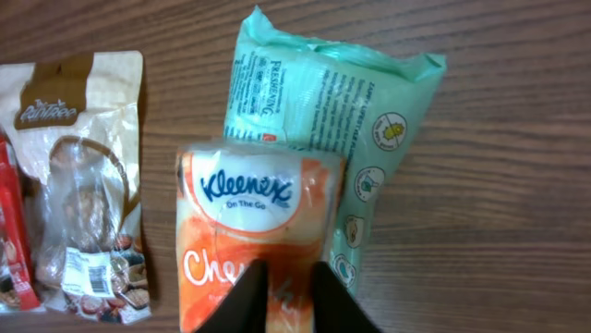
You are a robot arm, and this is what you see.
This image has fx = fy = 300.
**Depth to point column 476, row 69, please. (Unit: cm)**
It's about 19.0 cm away.

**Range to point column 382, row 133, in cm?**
Around 10.1 cm.

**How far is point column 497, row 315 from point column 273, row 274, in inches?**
It's about 7.7 in.

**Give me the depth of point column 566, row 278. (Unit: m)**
0.192 m.

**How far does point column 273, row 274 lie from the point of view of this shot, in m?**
0.094 m.

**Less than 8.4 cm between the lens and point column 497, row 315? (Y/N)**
N

